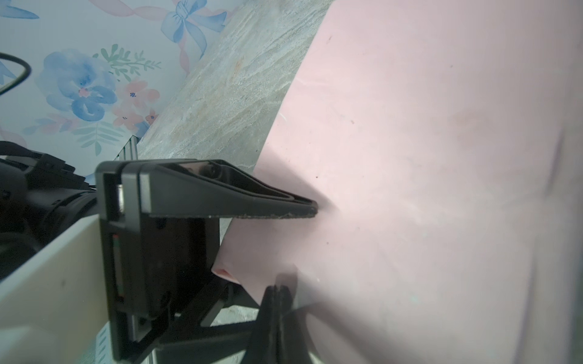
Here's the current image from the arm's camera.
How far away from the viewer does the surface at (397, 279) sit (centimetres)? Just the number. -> 7.8
